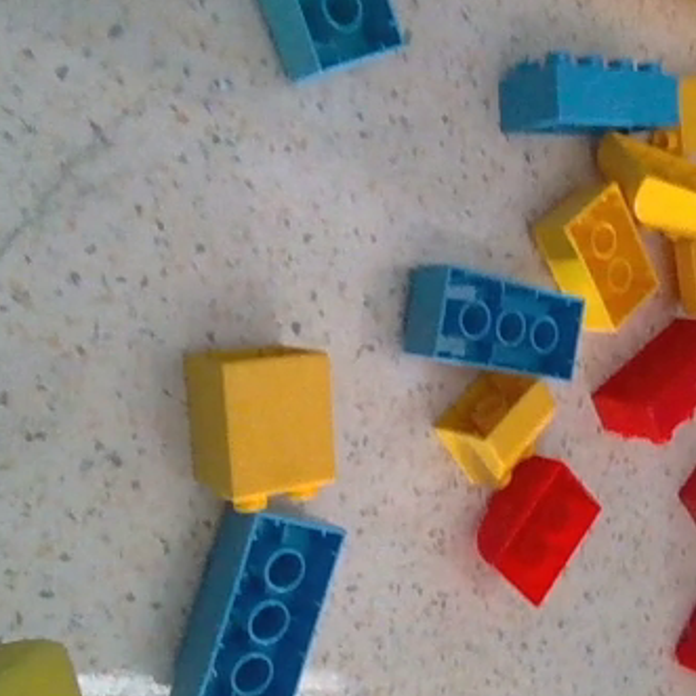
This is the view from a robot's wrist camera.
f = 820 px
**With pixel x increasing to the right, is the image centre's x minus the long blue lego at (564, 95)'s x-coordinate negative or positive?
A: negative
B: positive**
A

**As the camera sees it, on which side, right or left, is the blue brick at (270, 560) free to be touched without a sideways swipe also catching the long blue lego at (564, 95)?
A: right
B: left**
B

